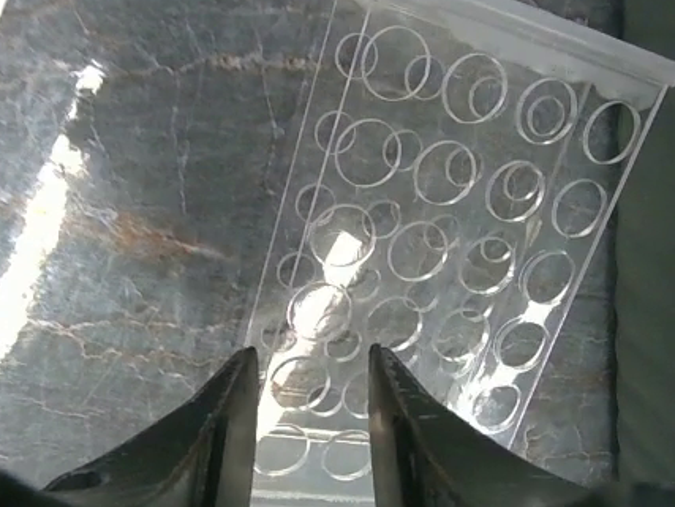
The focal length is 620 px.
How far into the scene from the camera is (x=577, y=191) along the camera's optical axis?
191 mm

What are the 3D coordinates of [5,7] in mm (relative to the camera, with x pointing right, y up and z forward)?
(-73, 54, 135)

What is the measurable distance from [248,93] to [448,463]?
10.8 centimetres

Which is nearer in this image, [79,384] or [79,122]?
[79,122]

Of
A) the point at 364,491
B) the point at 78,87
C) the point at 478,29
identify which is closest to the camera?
the point at 78,87

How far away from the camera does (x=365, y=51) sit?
159mm

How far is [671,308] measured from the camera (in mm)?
165

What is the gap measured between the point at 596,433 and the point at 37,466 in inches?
7.51

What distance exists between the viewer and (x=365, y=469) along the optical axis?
205 millimetres

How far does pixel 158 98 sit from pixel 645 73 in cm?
12.4

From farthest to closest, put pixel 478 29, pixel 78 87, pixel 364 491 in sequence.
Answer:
pixel 364 491 > pixel 478 29 > pixel 78 87

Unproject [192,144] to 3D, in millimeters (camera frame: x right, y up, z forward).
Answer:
(-36, 27, 155)

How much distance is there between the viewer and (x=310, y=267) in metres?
0.17

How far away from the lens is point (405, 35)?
0.528 feet

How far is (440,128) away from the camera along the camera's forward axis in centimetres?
17.2

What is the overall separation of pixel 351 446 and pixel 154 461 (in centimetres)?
13.0

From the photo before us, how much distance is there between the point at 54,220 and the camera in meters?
0.15

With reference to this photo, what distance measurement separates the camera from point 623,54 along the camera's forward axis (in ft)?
0.56

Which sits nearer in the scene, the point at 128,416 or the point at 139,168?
the point at 139,168

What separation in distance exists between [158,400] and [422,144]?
10.4 cm

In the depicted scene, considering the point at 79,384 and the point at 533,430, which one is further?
the point at 533,430

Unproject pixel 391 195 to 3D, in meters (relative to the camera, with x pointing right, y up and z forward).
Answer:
(0.015, 0.016, 0.174)

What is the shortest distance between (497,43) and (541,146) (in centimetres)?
3.3
